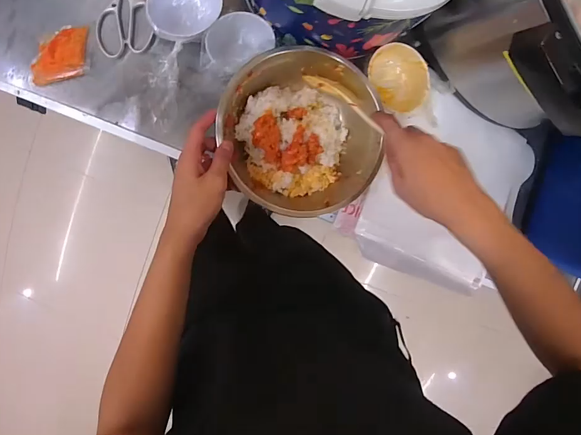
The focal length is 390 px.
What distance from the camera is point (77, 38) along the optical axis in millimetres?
450

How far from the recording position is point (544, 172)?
0.601 m

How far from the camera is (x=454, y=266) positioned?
573mm

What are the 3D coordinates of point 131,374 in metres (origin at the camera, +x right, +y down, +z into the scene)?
(-0.156, 0.155, 0.337)

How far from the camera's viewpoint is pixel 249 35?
0.508m

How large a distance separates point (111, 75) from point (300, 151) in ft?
0.949

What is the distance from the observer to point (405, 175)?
1.226ft

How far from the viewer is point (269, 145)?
1.601 feet

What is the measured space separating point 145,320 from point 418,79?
0.476 m

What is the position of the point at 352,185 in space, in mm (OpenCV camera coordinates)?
(83, -42, 510)

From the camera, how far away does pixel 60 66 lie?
1.459 feet

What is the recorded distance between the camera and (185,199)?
399 mm

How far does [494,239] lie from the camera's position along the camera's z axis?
1.118 feet

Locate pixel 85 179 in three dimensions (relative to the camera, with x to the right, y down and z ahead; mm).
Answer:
(-2166, -405, 3669)
